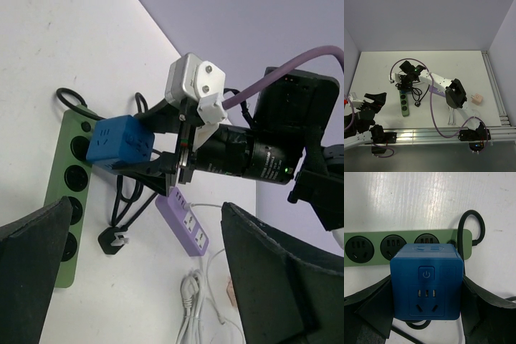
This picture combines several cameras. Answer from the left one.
- More than 30cm between the camera and pixel (155, 283)?
= Yes
- distance camera the plug at (119, 145)
Measure in centimeters. Roughly is fine. Leave out the unit.
= 33
- Which has the larger distance to the camera, the strip at (76, 211) or pixel (338, 110)?
= pixel (338, 110)
- Find the real distance, not the image one, between the plug at (119, 145) and the strip at (76, 211). Measure in centimeters. Roughly is fine. Leave out the unit.
= 11
